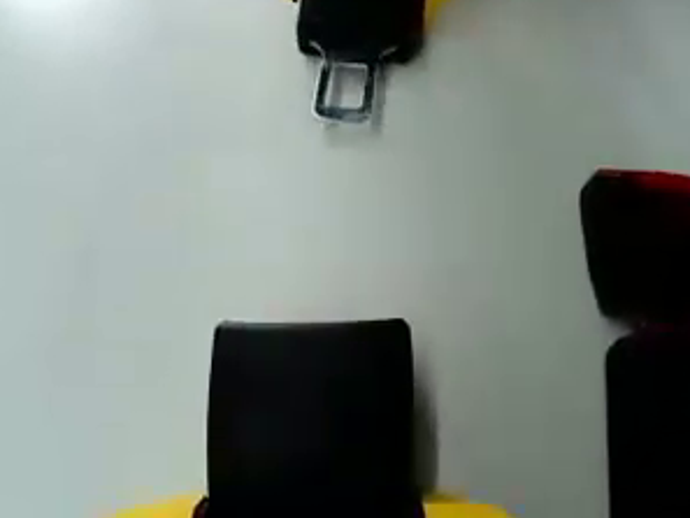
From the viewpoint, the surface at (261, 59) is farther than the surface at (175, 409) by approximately 0.062 m.
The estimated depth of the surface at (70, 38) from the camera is 0.231 m.
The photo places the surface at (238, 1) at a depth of 0.226 m.
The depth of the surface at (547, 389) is 0.135 m.
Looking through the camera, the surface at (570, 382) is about 0.135 m away.
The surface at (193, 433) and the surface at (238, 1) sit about 0.206 m from each other.
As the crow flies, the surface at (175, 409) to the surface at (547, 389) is 0.113 m.
